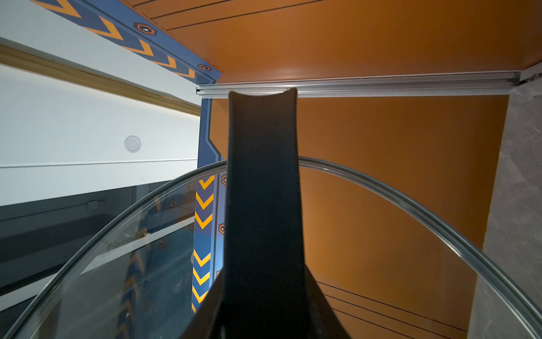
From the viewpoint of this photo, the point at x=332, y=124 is 63.1 centimeters away.
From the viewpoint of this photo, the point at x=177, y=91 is 192.8 centimeters away.
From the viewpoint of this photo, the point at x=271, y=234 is 7.6 centimeters away.
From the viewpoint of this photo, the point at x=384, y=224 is 59.0 centimeters away.
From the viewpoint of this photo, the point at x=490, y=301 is 42.9 centimeters away.
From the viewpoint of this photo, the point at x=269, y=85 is 67.3 centimeters away.
